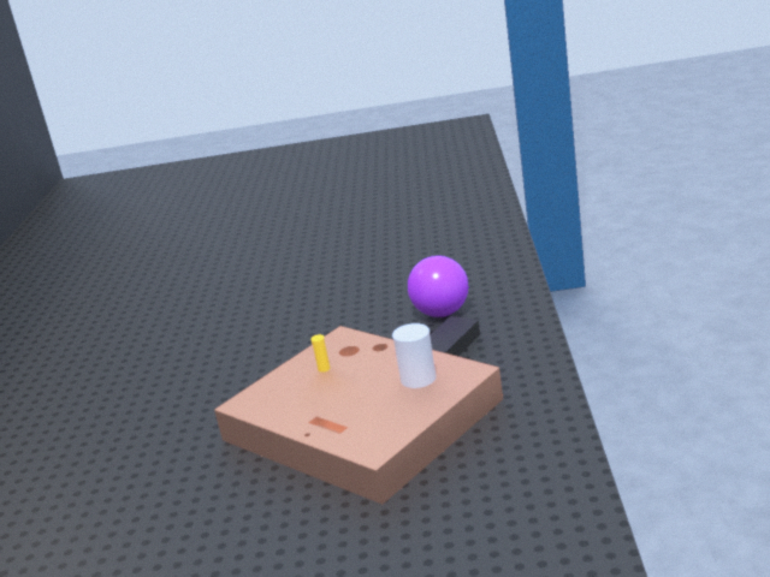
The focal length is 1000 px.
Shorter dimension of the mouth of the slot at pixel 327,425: 0.4 in
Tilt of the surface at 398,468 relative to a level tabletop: 90 degrees
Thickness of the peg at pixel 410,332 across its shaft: 1.2 in
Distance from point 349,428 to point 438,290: 8.8 in
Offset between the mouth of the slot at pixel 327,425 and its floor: 0.3 in
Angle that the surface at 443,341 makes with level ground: 0 degrees
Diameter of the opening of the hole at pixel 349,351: 0.7 in
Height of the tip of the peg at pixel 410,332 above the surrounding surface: 1.7 in
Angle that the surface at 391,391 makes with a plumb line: 90 degrees
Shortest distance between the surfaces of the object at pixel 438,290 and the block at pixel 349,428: 3.0 in
